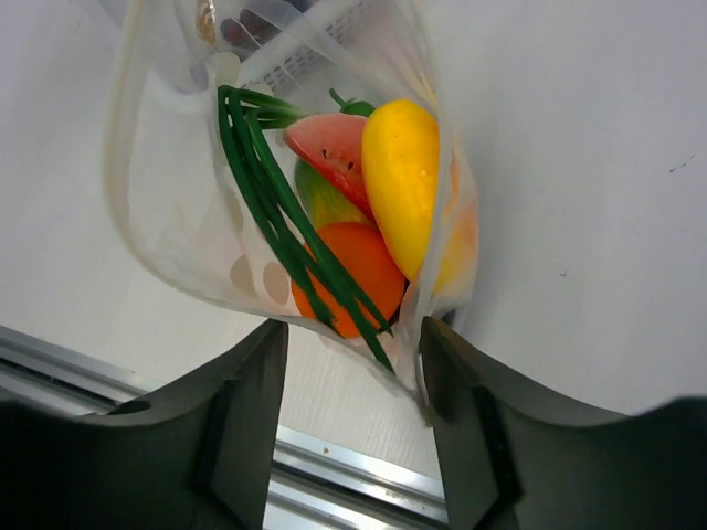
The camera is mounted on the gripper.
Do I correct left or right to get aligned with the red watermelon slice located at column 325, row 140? left
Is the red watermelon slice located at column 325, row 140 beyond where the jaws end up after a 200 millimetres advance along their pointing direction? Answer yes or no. no
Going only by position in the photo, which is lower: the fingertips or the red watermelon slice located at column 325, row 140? the fingertips
